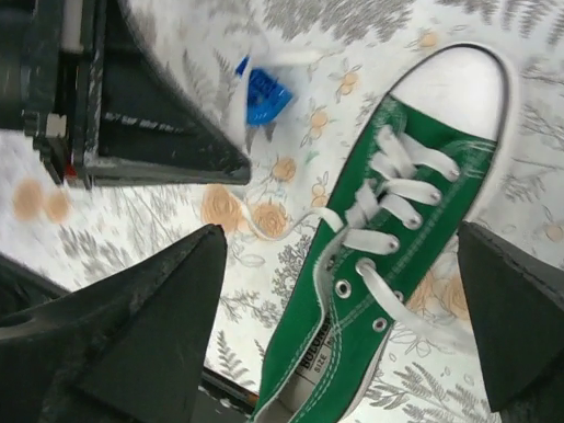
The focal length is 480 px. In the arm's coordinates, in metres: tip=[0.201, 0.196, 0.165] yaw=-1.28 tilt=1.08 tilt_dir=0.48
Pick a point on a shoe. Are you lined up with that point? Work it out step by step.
Shoe: pixel (426, 164)
Where the gripper would land if it went straight down: (412, 244)
Gap right in the image ≈ 0.009 m
Gap up in the image ≈ 0.042 m
Image right, in the arm's axes = (cos(yaw), sin(yaw)) = (cos(-1.28), sin(-1.28)) = (0.287, -0.958)
Image up, in the arm's axes = (-sin(yaw), cos(yaw)) = (0.958, 0.287)
Move = gap right × image right + gap up × image up = 0.009 × (0.287, -0.958) + 0.042 × (0.958, 0.287) = (0.043, 0.003) m
Goal = tip + move = (0.201, 0.196) + (0.043, 0.003) = (0.244, 0.199) m
Distance to move = √(0.043² + 0.003²) = 0.043 m
Lined up (within 0.02 m)? 0.043 ≥ 0.02, so no
